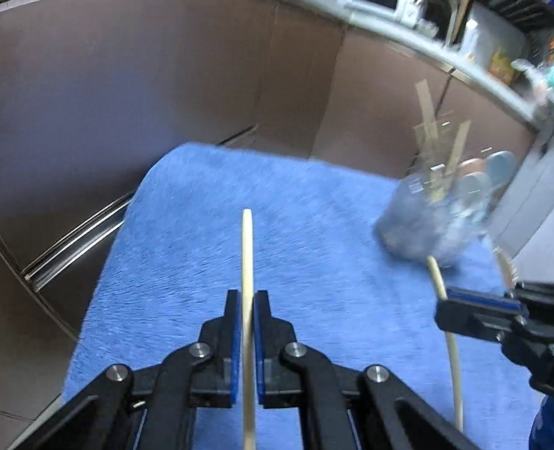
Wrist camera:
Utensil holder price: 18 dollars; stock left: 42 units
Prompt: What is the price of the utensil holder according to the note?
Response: 18 dollars

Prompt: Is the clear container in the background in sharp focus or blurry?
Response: Blurry

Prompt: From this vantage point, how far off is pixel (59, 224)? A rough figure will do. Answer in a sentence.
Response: From the look of it, pixel (59, 224) is 25 centimeters from the camera.

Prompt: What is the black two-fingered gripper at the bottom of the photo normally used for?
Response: Gripping and picking up objects

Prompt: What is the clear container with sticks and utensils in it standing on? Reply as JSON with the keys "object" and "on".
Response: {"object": "clear container", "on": "blue cloth"}

